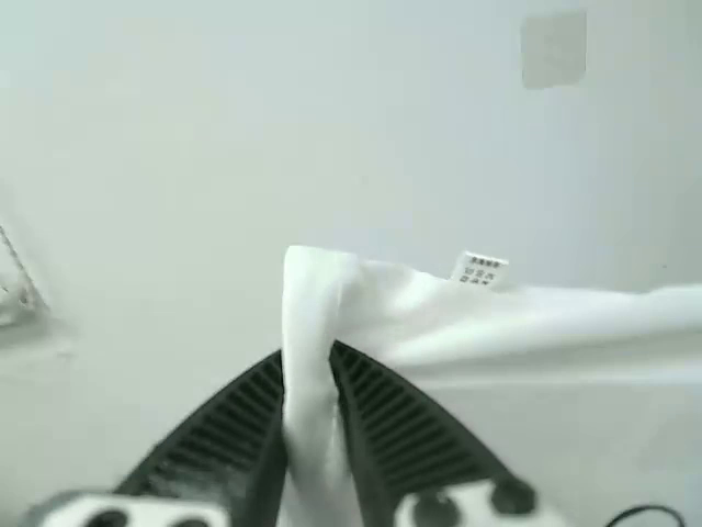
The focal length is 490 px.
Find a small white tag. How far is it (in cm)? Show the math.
Pixel: (476, 269)
Opposite edges: (456, 265), (505, 276)
Span in the image = √((505 − 456)² + (276 − 265)²) = 50 px
Real span ≈ 5.1 cm
Distance = focal length × real span / span in the image = 490 × 5.1 / 50 = 50.0 cm
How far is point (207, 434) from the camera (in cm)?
9.4
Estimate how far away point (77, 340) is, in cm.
54.4
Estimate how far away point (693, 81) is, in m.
0.443
